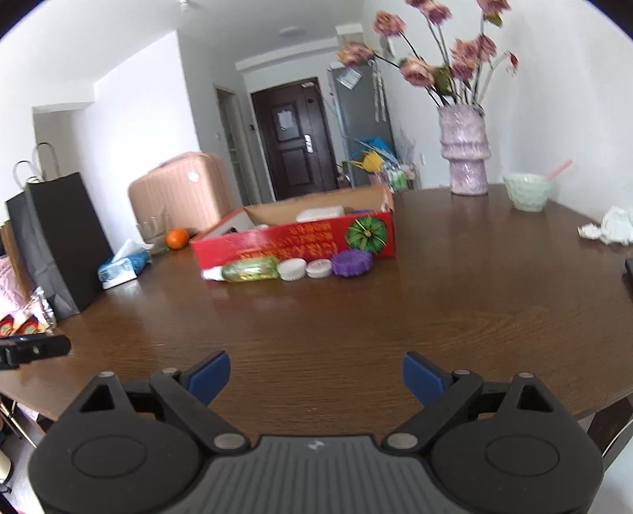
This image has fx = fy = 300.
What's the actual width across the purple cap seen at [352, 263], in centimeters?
Probably around 5.4 cm.
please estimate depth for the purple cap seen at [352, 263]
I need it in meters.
0.372 m or so.
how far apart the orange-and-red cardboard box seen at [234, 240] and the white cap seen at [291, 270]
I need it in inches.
Straight line: 4.3 in.
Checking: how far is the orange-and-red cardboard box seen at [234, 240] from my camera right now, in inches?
Around 17.3 in.
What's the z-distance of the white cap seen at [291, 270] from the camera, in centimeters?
That's 41.0 cm.
